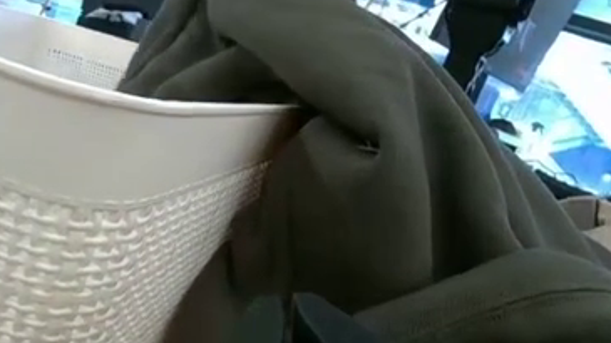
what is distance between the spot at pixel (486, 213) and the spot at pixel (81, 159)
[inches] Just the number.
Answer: 5.4
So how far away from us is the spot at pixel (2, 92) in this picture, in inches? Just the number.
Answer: 4.0
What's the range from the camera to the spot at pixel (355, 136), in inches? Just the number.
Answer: 7.5
